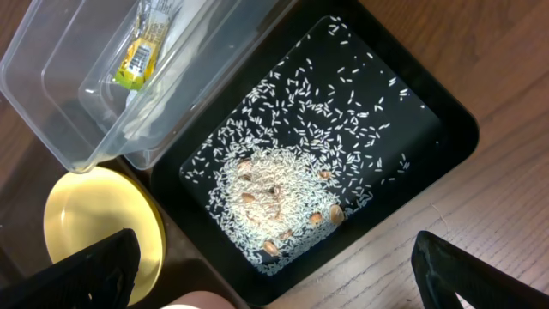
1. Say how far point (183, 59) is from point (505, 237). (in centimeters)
roughly 33.1 centimeters
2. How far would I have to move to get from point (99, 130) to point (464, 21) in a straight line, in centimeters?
roughly 36.8 centimeters
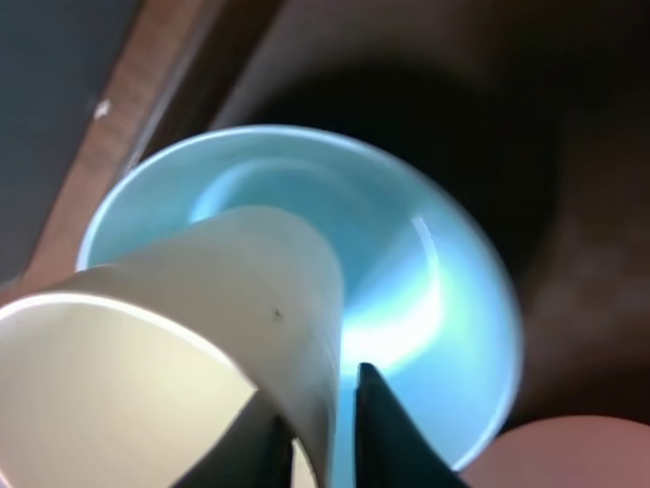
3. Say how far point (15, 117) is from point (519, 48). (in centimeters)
roughly 14.2 centimeters
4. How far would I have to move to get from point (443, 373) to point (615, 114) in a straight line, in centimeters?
roughly 9.0 centimeters
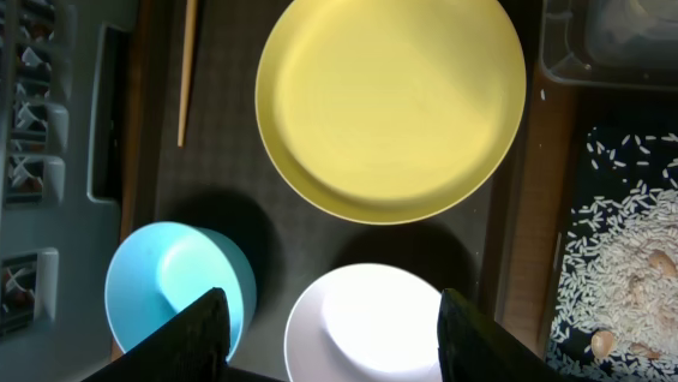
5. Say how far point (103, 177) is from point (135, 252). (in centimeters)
roughly 8.1 centimeters
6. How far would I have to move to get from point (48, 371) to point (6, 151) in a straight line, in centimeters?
roughly 17.5 centimeters
